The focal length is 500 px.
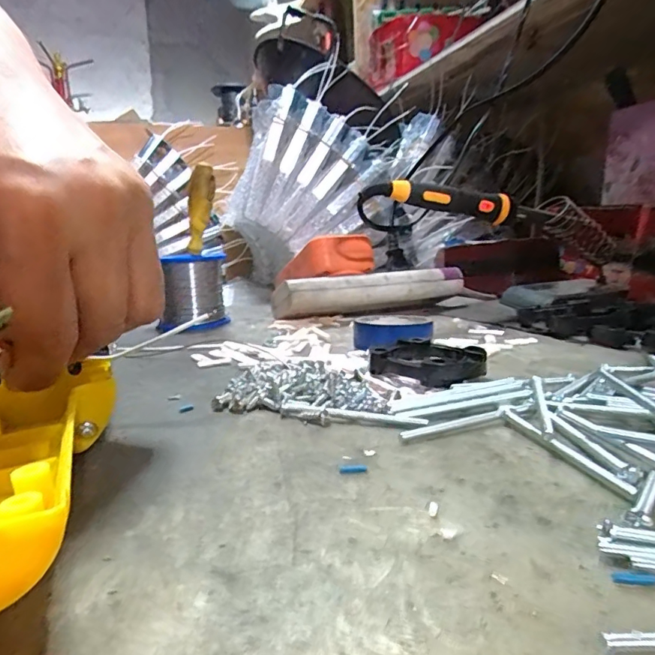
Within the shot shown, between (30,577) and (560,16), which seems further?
(560,16)

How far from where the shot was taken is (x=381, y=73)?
836 millimetres

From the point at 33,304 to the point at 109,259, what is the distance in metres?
0.028

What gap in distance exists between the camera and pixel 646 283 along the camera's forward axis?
0.421 meters

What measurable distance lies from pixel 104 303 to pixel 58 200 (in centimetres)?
3.9

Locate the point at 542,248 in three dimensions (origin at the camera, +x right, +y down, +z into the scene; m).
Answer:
(0.219, -0.080, 0.508)

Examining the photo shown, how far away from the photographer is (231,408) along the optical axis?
221mm

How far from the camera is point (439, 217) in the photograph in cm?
64.3

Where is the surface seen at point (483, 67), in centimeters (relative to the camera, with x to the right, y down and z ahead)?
(21.9, -36.4, 70.1)

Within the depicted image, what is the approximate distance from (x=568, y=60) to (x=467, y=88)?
15.3 centimetres

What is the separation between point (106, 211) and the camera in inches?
6.34

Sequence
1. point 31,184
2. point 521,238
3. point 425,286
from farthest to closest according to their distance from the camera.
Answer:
point 521,238, point 425,286, point 31,184

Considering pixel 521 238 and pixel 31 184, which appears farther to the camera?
pixel 521 238

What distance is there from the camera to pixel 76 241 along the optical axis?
6.14 inches

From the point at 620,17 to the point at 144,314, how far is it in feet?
2.124

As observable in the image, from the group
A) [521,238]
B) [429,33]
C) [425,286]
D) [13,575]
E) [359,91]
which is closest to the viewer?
[13,575]

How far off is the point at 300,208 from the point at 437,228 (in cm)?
20.0

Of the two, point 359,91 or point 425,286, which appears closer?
point 425,286

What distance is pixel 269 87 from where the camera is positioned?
0.578m

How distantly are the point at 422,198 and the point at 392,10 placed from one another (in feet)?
1.919

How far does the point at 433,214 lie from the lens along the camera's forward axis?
2.078 ft

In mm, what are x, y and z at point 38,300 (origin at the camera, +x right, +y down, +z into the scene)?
(-90, -8, 154)

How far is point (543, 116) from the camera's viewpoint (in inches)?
33.51
